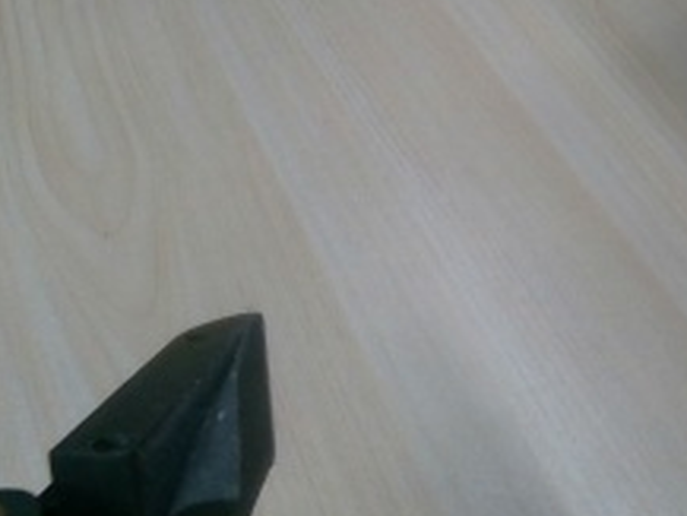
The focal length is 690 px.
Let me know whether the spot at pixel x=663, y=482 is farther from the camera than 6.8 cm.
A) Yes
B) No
A) Yes

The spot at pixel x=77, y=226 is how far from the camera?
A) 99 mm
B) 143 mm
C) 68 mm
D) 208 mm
D) 208 mm

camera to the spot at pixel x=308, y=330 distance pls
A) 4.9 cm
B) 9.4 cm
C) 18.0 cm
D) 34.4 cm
C) 18.0 cm

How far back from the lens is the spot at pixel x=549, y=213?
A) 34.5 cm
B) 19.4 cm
B) 19.4 cm

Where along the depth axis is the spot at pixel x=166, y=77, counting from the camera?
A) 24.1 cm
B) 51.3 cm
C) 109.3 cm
A) 24.1 cm

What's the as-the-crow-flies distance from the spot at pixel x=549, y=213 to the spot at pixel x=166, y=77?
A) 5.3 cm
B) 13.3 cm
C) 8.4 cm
B) 13.3 cm

